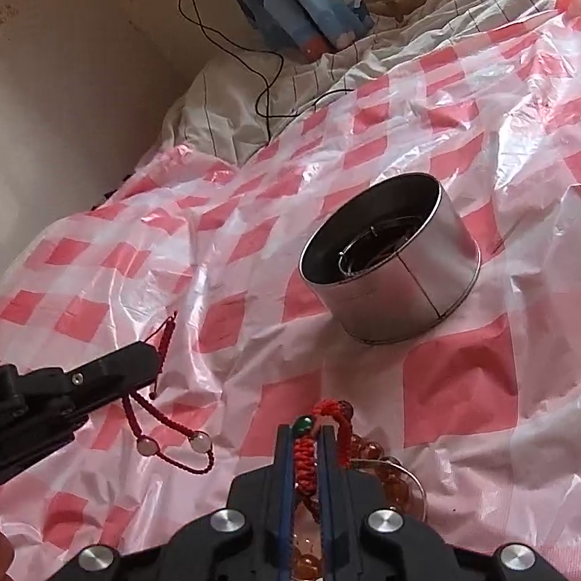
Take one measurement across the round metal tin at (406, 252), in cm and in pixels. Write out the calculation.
Real size ≈ 8.7 cm
Opposite edges: (329, 310), (458, 214)
Size in pixels = √((458 − 329)² + (310 − 214)²) = 161 px
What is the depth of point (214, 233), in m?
0.533
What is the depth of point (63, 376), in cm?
15.6
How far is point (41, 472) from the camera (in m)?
0.333
